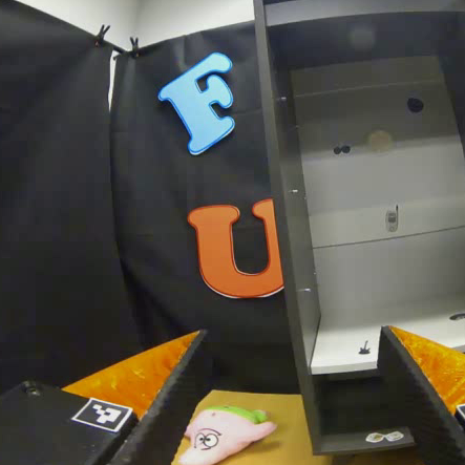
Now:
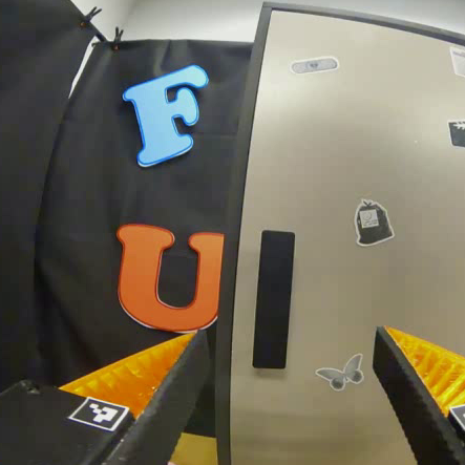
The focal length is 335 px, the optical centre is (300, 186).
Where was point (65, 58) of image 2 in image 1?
[93, 78]
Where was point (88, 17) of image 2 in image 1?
[100, 36]
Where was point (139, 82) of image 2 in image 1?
[169, 81]
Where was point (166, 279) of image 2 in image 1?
[240, 250]
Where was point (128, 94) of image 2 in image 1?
[163, 94]
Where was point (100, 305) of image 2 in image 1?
[187, 288]
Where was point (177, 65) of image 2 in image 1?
[199, 56]
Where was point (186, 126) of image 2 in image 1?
[223, 109]
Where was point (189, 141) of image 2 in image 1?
[230, 121]
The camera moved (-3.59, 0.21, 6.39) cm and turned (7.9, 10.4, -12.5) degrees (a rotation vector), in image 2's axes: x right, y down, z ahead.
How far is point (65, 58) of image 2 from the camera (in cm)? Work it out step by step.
Same point in image 1: (93, 78)
Lens distortion: too large to triangulate
Depth by eye ≈ 75.9 cm
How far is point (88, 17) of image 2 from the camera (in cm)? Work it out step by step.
Same point in image 1: (100, 36)
Lens distortion: too large to triangulate
Depth by eye ≈ 82.1 cm
